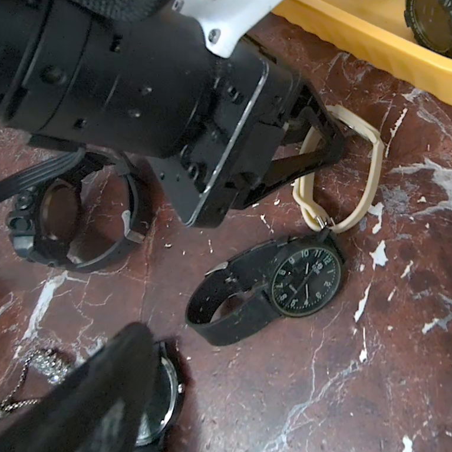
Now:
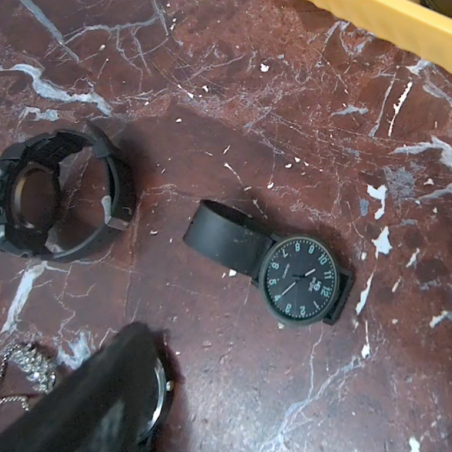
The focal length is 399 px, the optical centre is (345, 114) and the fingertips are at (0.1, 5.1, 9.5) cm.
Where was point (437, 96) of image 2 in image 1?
[429, 121]
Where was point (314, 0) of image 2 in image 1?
[318, 33]
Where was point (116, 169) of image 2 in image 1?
[135, 186]
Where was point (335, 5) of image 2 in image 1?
[337, 38]
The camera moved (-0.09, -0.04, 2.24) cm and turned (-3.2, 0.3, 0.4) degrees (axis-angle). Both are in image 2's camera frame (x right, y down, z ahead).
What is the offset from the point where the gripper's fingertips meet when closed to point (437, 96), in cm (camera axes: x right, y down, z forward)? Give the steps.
Match in image 1: (429, 121)
Lens distortion: small
Without the rotation = (429, 121) rotated by (3.2, -0.3, -0.4) degrees = (427, 98)
Parallax in x = 427 - 437 = -10 px
Pixels from centre = 427 - 345 = 82 px
Depth = (focal length × move right - pixels from centre × move ahead) / parallax = (399 × (-0.09) - 82 × 2.24) / (-10) = (-35.91 - 183.68) / (-10) = -219.59 / (-10) = 22.0 cm
Right of the camera = (x - centre x) × depth / focal length = (437 - 345) × 22.0 / 399 = 5.1 cm
Down from the camera = (y - centre y) × depth / focal length = (96 - 114) × 22.0 / 399 = -1.0 cm
From the fingertips = (right, down, depth) - fingertips = (5.1, -1.0, 22.0) - (0.1, 5.1, 9.5) = (5.0, -6.1, 12.5) cm
Between the fingers? no
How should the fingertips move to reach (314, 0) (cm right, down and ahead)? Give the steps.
Match in image 1: (318, 33)
Lens distortion: small, but non-square pixels can throw off triangulation
Depth ≈ 25.0 cm
Right of the camera ≈ -1.9 cm
Down from the camera ≈ -6.7 cm
From the fingertips = (right, down, depth) - fingertips = (-1.9, -6.7, 25.0) - (0.1, 5.1, 9.5) = (-2.0, -11.8, 15.5) cm
Between the fingers? no
